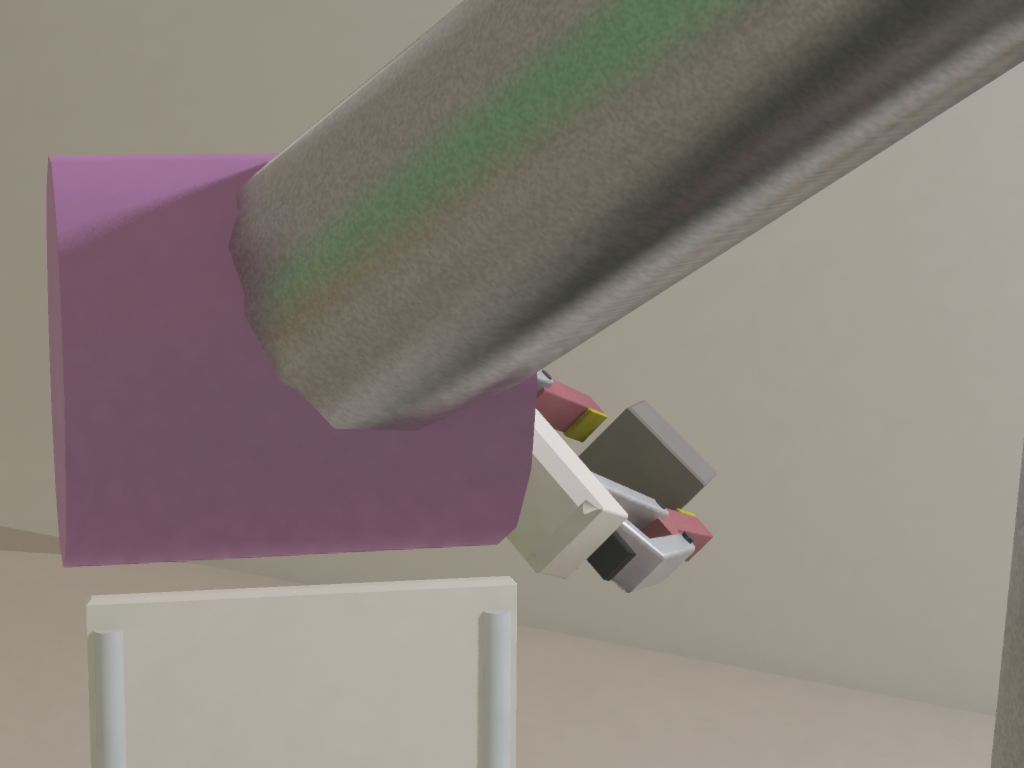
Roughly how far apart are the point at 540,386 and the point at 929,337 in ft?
12.243

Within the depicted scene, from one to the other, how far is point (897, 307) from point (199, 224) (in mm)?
3998

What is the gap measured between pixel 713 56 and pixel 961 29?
0.047m

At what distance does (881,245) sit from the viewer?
14.531ft

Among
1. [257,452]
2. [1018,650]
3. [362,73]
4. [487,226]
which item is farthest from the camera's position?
[362,73]

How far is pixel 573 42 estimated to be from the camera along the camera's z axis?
44.5 centimetres

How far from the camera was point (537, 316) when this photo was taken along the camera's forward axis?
0.488 m

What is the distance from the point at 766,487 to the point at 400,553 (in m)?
0.993

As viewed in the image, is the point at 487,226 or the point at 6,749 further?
the point at 6,749

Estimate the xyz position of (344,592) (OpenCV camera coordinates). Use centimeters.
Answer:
(-16.4, 20.4, 216.3)

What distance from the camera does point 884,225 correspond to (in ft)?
14.500

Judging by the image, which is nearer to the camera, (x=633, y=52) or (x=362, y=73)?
(x=633, y=52)

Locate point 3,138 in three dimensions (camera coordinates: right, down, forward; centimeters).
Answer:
(-131.8, -63.6, 573.9)

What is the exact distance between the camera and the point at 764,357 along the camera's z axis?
4.610 metres

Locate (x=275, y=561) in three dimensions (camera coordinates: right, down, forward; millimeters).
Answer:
(-580, 436, 5433)

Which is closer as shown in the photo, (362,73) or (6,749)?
(6,749)

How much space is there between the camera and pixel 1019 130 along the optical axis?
423.8 centimetres

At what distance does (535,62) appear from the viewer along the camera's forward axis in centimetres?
45.3

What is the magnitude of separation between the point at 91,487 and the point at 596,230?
0.139m

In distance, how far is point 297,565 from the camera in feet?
17.701

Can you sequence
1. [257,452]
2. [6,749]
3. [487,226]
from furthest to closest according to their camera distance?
1. [6,749]
2. [257,452]
3. [487,226]

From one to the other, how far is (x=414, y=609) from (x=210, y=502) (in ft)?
5.455

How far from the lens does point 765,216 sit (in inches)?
18.49
